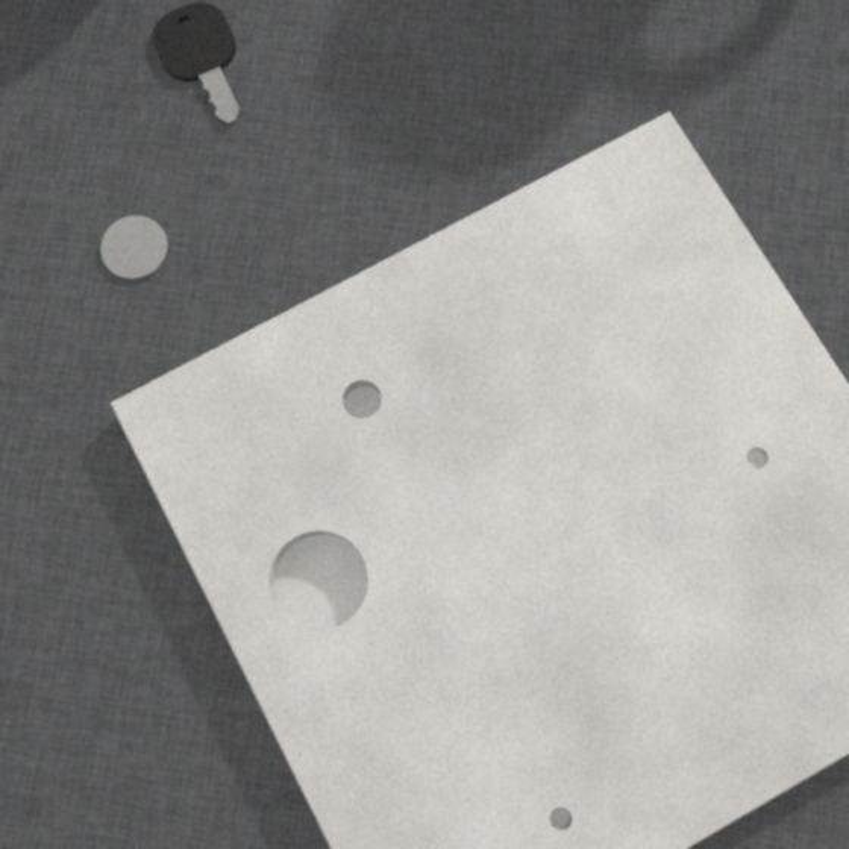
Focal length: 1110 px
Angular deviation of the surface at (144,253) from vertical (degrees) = 90
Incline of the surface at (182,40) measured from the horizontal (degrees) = 0
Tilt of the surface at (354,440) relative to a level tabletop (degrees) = 0
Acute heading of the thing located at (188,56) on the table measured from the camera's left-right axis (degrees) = 65
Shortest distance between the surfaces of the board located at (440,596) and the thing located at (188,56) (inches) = 3
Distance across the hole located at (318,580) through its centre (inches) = 1
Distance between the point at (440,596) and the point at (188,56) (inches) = 8
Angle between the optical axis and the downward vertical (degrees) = 13
